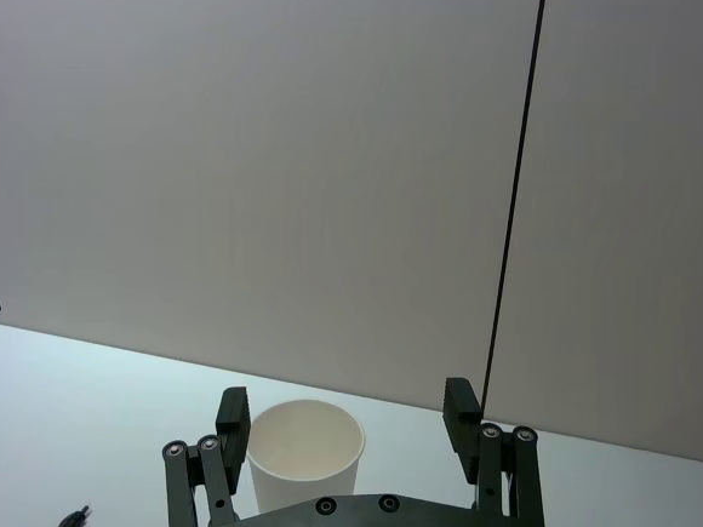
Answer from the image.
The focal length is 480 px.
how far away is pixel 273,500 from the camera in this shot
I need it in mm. Roughly 330 mm.
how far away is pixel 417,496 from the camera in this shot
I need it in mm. Roughly 443 mm.
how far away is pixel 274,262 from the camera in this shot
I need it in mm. Roughly 546 mm.
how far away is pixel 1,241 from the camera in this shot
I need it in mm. Roughly 633 mm.
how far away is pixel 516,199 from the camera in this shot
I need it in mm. Roughly 455 mm.
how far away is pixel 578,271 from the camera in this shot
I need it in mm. Roughly 463 mm.
